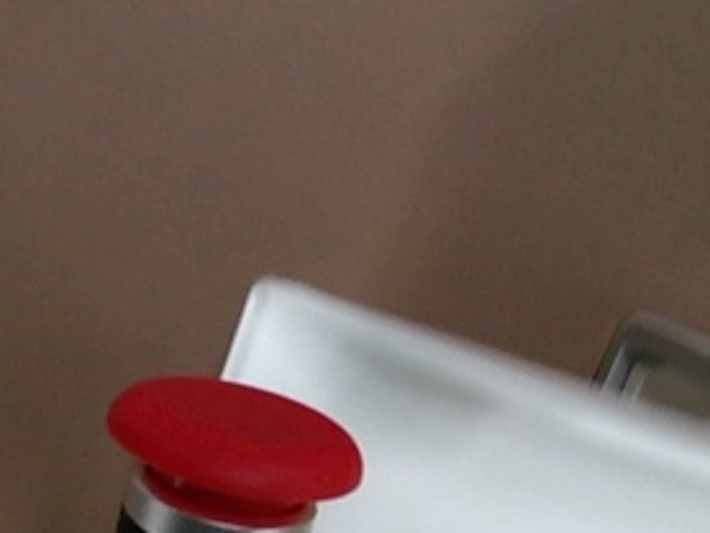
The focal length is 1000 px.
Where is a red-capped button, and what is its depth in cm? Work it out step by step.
Position in the image: (234, 454)
Edges: (108, 426), (359, 480)
Size in pixels = sqrt((359 - 108)^2 + (480 - 426)^2) = 257 px
True size ≈ 3.7 cm
Distance from the camera = focal length * true size / size in pixels = 1000 * 3.7 / 257 = 14.4 cm
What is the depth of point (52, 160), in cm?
39.7
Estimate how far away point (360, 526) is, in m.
0.266
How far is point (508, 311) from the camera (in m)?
0.413
